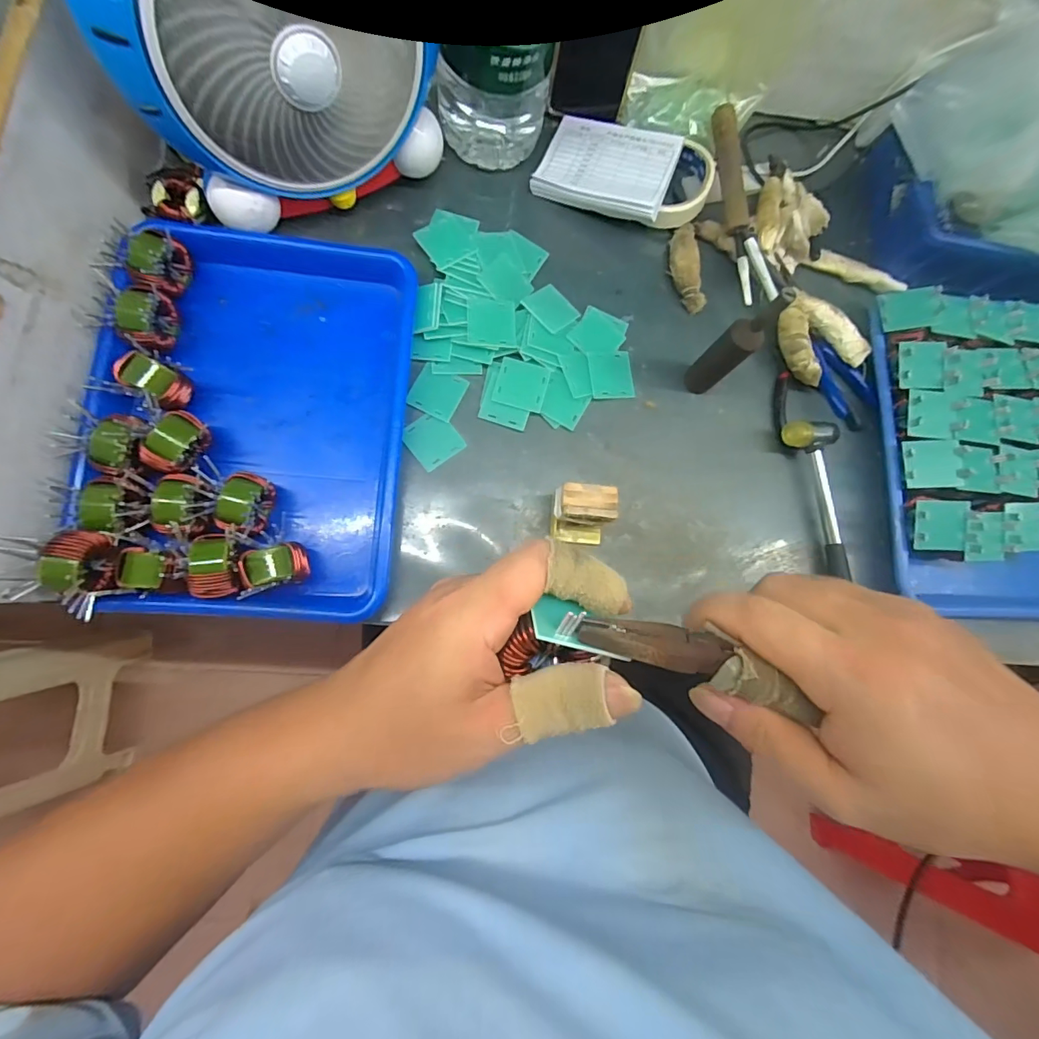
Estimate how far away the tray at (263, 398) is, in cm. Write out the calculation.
Endpoints: (237, 234), (240, 618)
True size ≈ 32.4 cm
Apparent size = √((240 − 237)² + (618 − 234)²) = 384 px
Focal length ≈ 470 px
Depth = focal length × true size ÷ apparent size = 470 × 32.4 ÷ 384 = 39.7 cm
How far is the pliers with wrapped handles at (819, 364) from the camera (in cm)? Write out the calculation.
Endpoints: (779, 314), (875, 400)
True size ≈ 13.0 cm
Apparent size = √((875 − 779)² + (400 − 314)²) = 129 px
Depth = focal length × true size ÷ apparent size = 470 × 13.0 ÷ 129 = 47.4 cm
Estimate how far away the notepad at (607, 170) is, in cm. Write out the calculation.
Endpoints: (545, 152), (670, 182)
True size ≈ 13.2 cm
Apparent size = √((670 − 545)² + (182 − 152)²) = 129 px
Depth = focal length × true size ÷ apparent size = 470 × 13.2 ÷ 129 = 48.1 cm
